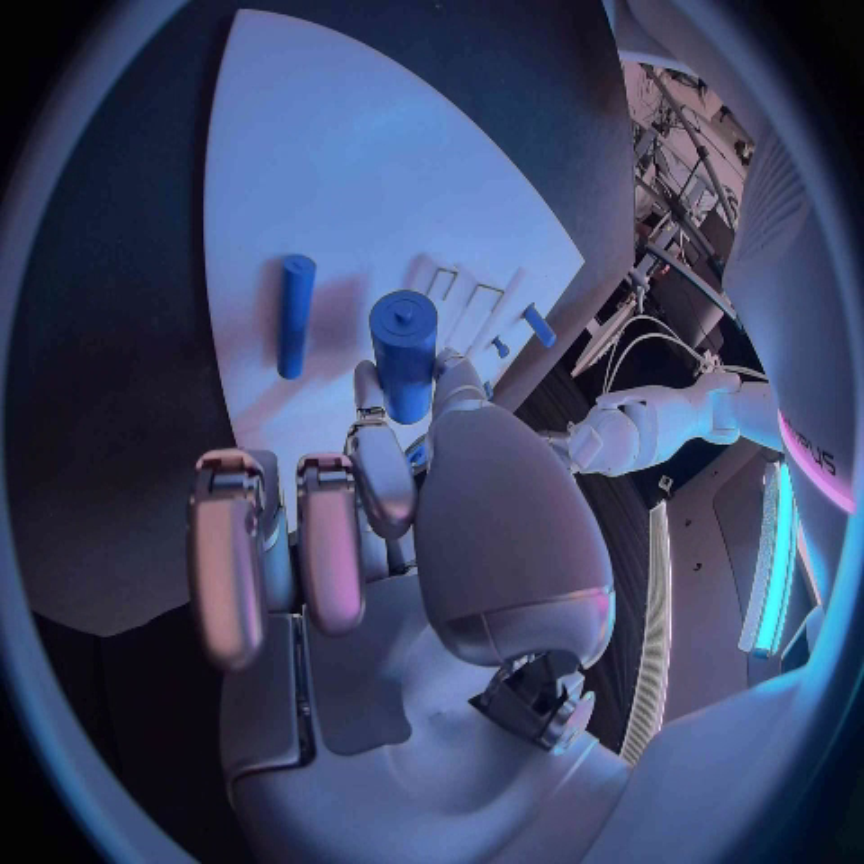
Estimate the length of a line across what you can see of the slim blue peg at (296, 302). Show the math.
True span ≈ 5.0 cm
Opposite edges: (292, 379), (299, 255)
Span in pixels = √((299 - 292)² + (379 - 255)²) = 124 px
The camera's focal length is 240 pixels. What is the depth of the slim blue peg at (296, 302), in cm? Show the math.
Distance from the camera = focal length × true span / span in pixels = 240 × 5.0 / 124 = 9.7 cm
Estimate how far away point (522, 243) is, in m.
0.168
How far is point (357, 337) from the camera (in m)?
0.144
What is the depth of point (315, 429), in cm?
18.2
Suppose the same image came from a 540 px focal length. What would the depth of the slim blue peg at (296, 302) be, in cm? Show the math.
Distance from the camera = focal length × true span / span in pixels = 540 × 5.0 / 124 = 21.8 cm
